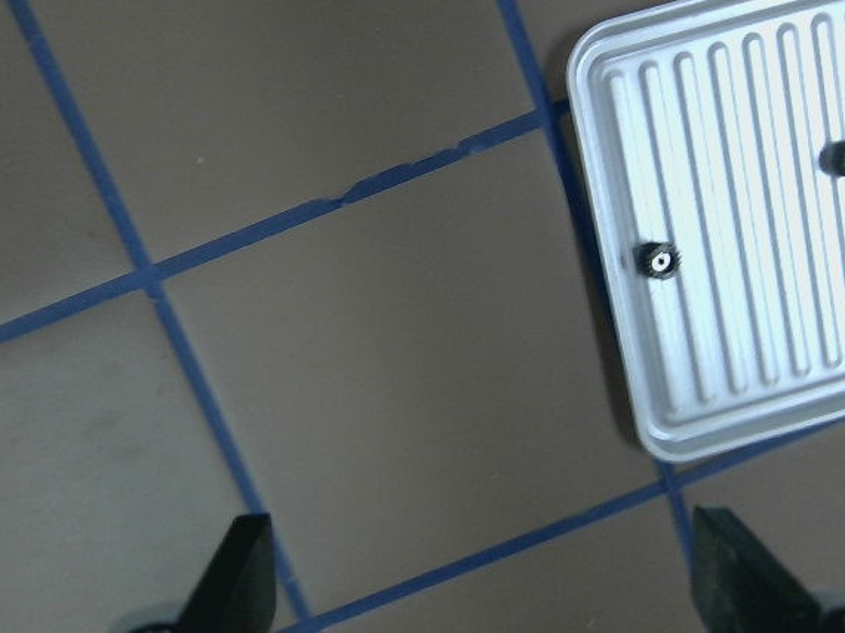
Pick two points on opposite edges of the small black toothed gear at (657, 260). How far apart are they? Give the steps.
Physical size ≈ 2.4 cm
Endpoints: (636, 260), (679, 260)
Size in the image = 679 - 636 = 43 px
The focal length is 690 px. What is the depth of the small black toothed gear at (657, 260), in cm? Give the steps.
Distance from the camera = focal length * physical size / size in the image = 690 * 2.4 / 43 = 38.5 cm
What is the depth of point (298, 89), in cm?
37.5
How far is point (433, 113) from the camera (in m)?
0.38
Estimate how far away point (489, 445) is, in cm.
42.6
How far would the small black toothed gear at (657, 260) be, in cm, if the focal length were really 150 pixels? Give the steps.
Distance from the camera = focal length * physical size / size in the image = 150 * 2.4 / 43 = 8.4 cm
